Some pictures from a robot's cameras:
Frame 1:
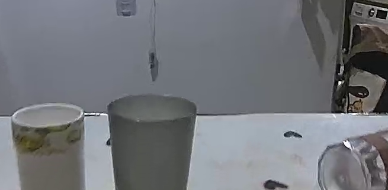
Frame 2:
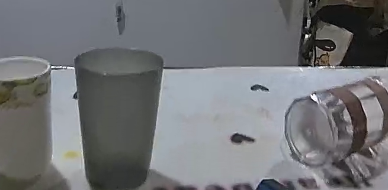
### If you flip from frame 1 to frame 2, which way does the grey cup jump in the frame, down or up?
up

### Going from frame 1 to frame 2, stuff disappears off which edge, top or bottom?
top

